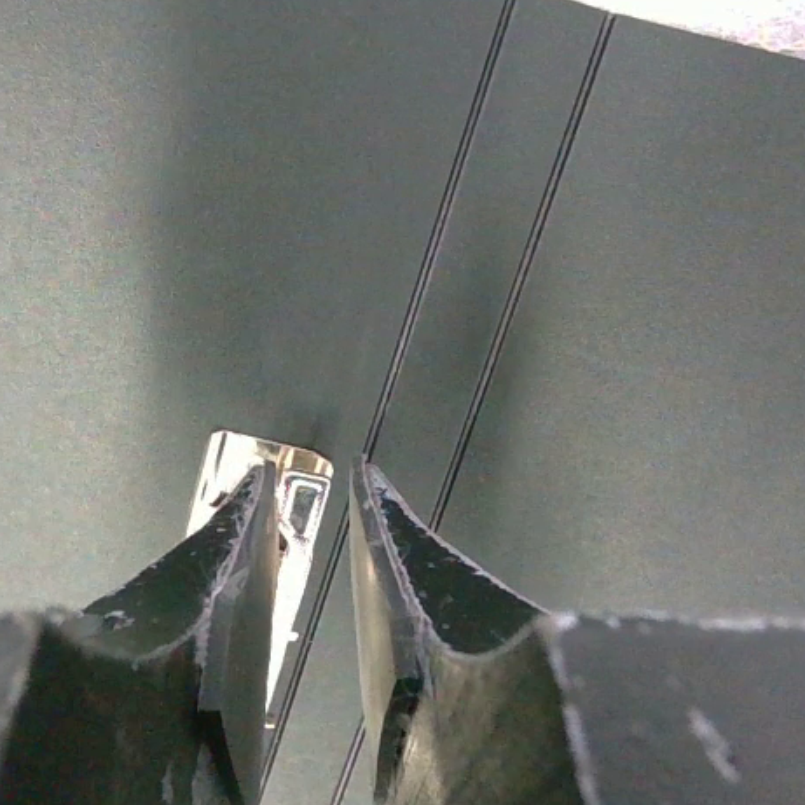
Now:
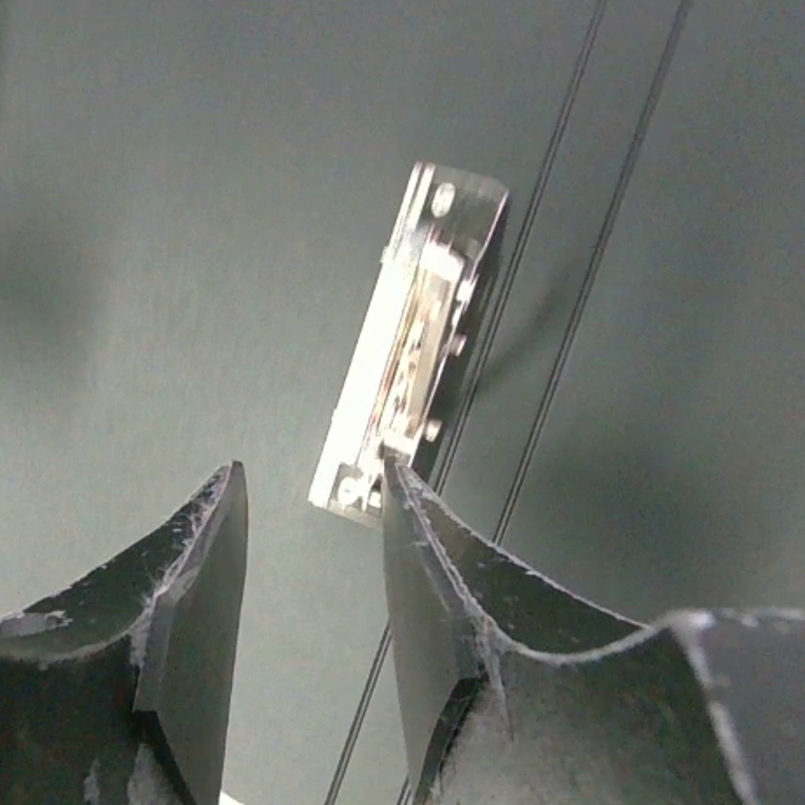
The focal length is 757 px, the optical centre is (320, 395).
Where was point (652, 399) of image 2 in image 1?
hidden
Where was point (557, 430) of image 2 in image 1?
hidden
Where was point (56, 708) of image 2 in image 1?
on the gripper
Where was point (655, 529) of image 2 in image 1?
hidden
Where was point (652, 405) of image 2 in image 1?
hidden
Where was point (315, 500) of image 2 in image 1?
hidden
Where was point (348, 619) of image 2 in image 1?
out of view
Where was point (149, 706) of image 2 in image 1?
on the gripper
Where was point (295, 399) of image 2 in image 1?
hidden
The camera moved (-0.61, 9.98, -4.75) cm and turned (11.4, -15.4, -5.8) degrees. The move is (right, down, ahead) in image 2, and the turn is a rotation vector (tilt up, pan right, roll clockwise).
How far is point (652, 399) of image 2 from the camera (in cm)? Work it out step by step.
In image 1: hidden, so can't triangulate
Depth ≈ 19.4 cm
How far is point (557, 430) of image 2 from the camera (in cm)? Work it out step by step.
In image 1: hidden, so can't triangulate
Depth ≈ 20.3 cm
